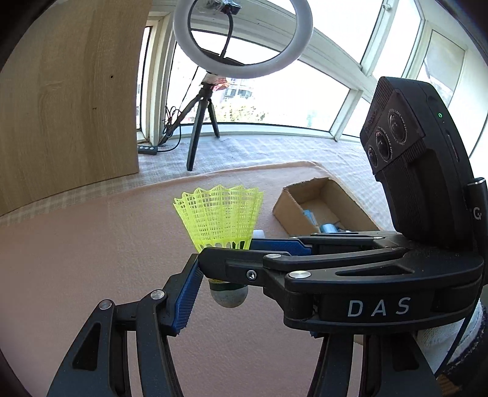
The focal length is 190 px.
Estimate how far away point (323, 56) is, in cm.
46.3
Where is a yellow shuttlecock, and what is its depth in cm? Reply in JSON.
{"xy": [217, 216], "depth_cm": 12.3}
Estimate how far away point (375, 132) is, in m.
0.09
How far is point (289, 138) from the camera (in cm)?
70.1
